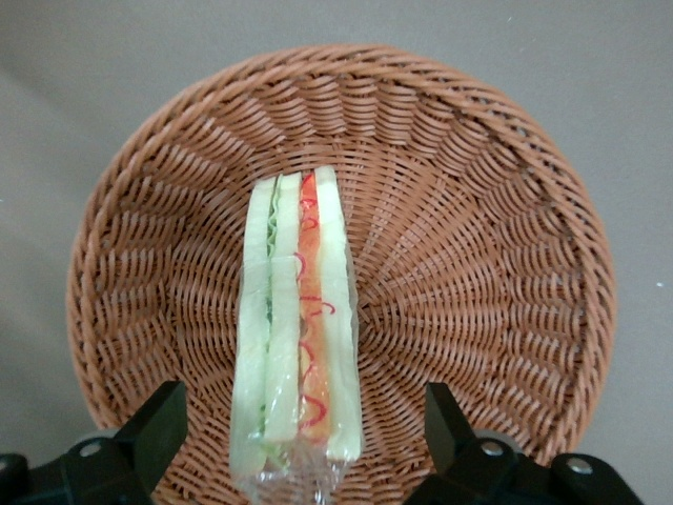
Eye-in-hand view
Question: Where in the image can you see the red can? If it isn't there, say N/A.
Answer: N/A

Question: Roughly how far is the surface at (x=20, y=192) from the surface at (x=645, y=118) in the actual scene? Use a full sentence.
Answer: The real-world distance between the surface at (x=20, y=192) and the surface at (x=645, y=118) is approximately 39.7 centimetres.

Question: Find a sandwich and give the pixel. If it isn't there, say N/A.
Answer: (x=294, y=338)

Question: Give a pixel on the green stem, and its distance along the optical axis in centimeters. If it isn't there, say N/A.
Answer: N/A

Question: Give a pixel on the basket, and its distance along the optical axis in centimeters. If it isn't there, say N/A.
Answer: (x=506, y=242), 24.6 centimetres

